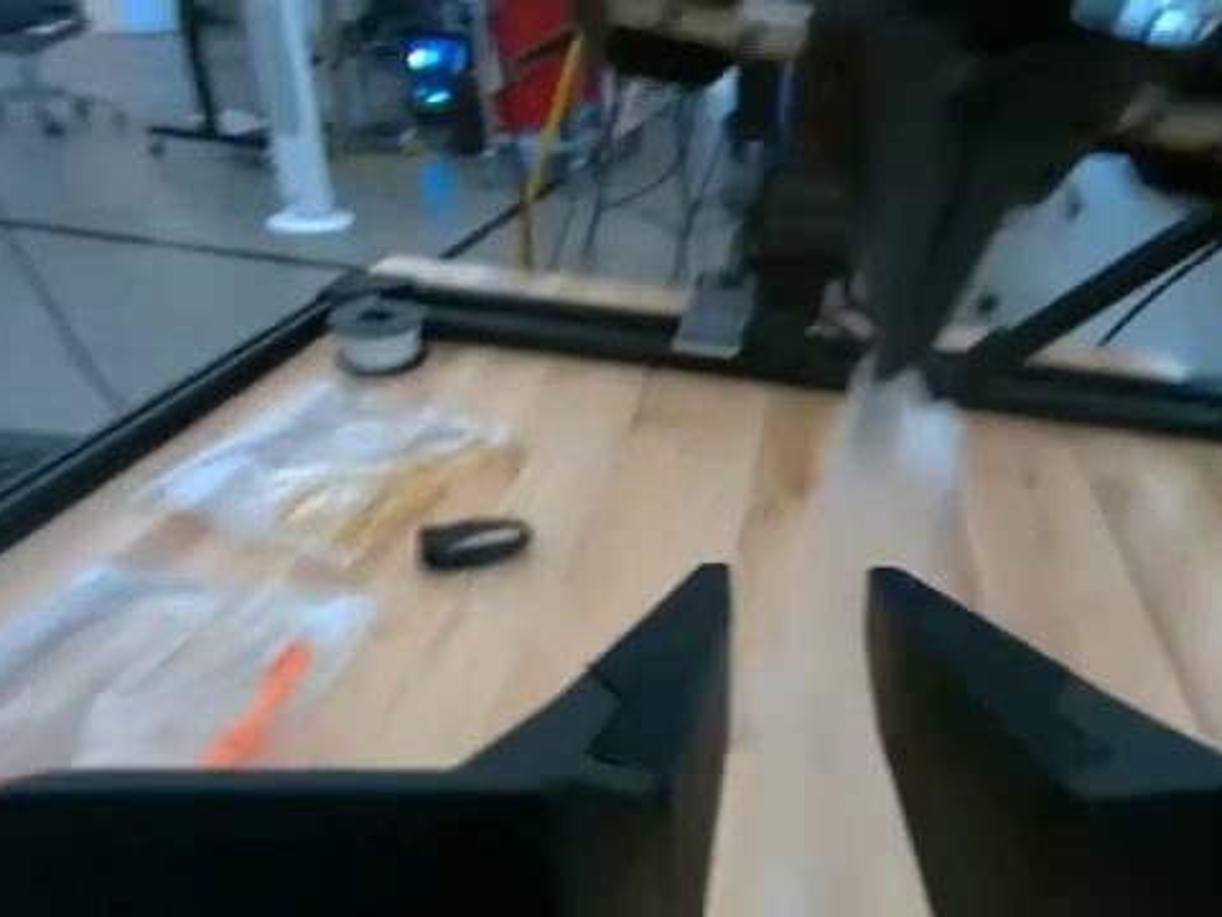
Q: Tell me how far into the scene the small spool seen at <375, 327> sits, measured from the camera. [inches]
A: Maybe 24.1 in.
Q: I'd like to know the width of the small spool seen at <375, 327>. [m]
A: Somewhere near 0.058 m.
